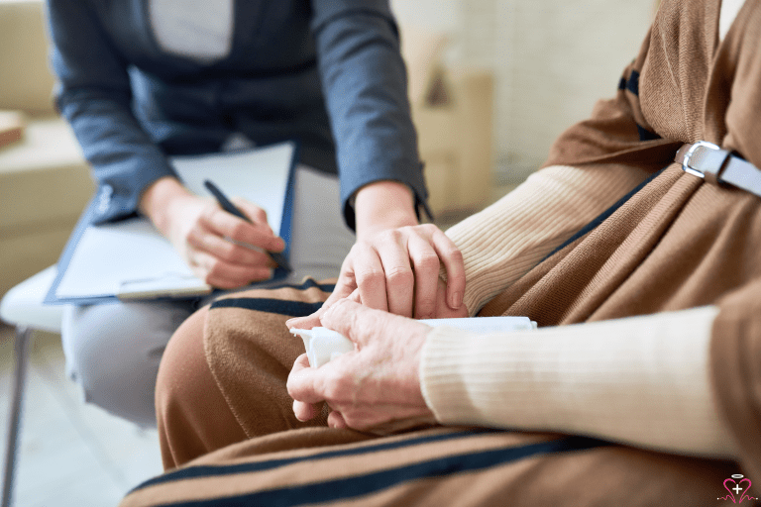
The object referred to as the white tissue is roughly 16 cm long.
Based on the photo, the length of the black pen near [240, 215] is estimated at 13 cm.
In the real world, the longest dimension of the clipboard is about 32 cm.
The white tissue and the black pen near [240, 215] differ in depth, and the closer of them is the white tissue.
